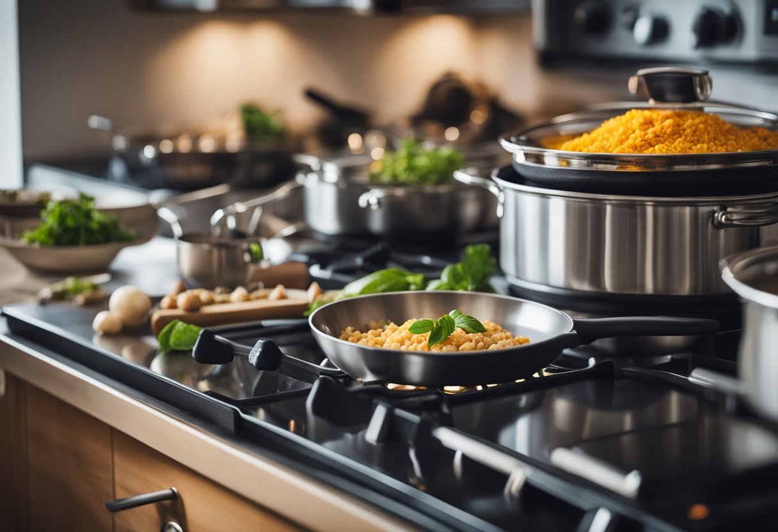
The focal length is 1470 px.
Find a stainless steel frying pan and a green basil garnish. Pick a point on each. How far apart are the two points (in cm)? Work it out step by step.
Stainless steel frying pan: at (474, 362), depth ≈ 132.4 cm
Green basil garnish: at (446, 326), depth ≈ 136.6 cm
Difference in the image plane ≈ 3.9 cm
Depth difference = 136.6 − 132.4 = 4.2 cm
Distance = √(difference in the image plane² + depth difference²) = √(3.9² + 4.2²) = 5.7 cm
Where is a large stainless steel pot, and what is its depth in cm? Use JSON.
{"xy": [380, 203], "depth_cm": 200.9}
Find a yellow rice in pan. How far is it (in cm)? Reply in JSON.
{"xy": [420, 341], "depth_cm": 138.5}
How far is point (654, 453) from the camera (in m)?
1.217
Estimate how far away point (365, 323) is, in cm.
148.9
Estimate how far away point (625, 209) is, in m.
1.493
